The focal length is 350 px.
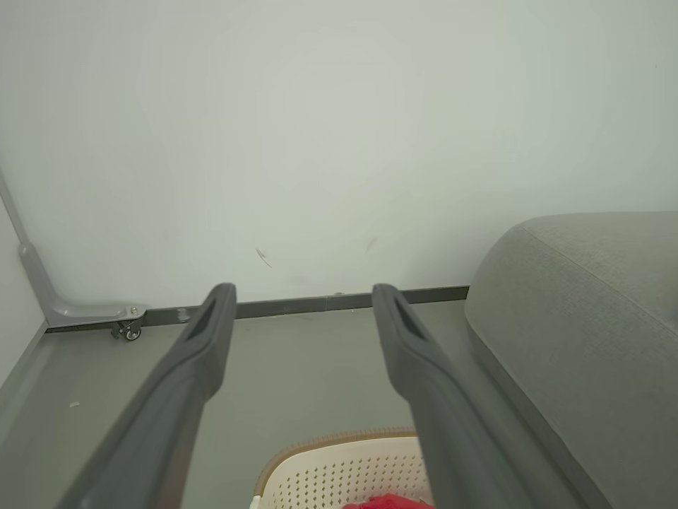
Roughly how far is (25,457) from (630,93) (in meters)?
1.44

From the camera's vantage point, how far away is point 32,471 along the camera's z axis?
0.49m

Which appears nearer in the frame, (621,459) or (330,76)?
(621,459)

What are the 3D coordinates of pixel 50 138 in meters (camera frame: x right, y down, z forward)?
(-0.546, -0.222, 0.604)

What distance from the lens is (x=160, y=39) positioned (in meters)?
0.59

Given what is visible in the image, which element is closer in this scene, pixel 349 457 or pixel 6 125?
pixel 349 457

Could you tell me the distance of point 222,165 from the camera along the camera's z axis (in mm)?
706

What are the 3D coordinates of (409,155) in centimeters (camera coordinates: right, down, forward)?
(15.4, -22.0, 79.0)

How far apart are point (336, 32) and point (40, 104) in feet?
1.83

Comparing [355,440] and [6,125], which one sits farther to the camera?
[6,125]

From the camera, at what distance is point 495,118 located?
31.16 inches

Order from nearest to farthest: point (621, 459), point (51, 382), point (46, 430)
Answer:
point (621, 459) → point (46, 430) → point (51, 382)

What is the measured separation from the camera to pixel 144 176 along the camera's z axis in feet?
2.22

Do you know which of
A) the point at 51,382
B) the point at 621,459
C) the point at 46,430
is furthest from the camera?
the point at 51,382

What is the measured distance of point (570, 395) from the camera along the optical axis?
50.8cm

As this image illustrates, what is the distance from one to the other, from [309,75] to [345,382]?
24.67 inches

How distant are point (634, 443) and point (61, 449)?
0.86m

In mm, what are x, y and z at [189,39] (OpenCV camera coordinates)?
(-264, -382, 596)

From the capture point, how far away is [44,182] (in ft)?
2.07

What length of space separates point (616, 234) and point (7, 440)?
3.601 ft

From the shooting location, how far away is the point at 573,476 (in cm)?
52.4

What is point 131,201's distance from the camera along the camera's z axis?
2.265ft

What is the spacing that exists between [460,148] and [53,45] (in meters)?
0.82
